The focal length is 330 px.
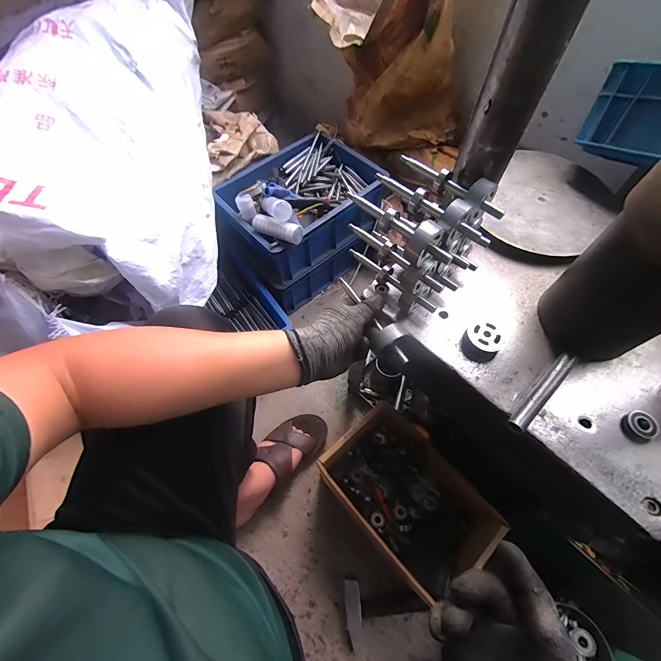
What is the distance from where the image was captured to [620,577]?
51.1 cm

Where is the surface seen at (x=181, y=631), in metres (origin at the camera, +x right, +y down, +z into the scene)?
(-0.119, 0.240, 0.267)

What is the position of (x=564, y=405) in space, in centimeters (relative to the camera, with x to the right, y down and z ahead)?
(31.2, 10.1, 44.6)

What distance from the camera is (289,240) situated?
30.47 inches

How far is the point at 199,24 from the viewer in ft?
3.809

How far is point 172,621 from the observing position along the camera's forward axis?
0.268 m

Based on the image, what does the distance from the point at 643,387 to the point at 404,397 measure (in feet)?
1.557

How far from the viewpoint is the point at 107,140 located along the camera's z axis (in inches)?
25.00

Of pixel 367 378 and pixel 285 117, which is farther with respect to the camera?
pixel 285 117

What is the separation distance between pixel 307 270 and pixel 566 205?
595mm

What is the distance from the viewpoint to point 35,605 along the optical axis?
0.667ft

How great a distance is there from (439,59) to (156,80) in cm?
68.2

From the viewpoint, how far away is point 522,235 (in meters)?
0.560

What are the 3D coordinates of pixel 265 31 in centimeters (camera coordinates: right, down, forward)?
(-26.8, -124.2, 138.8)

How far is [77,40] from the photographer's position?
26.58 inches

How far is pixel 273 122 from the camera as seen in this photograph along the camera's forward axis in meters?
1.566

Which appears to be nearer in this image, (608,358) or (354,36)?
(608,358)

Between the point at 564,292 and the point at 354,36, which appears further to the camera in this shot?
the point at 354,36

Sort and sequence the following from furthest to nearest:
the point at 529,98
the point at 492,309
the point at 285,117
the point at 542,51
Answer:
the point at 285,117 → the point at 492,309 → the point at 529,98 → the point at 542,51

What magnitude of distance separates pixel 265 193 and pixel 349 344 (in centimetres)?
58.8

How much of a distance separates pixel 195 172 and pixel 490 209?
0.639 metres

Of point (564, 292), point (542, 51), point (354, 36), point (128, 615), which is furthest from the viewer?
point (354, 36)

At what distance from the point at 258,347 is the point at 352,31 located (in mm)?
964
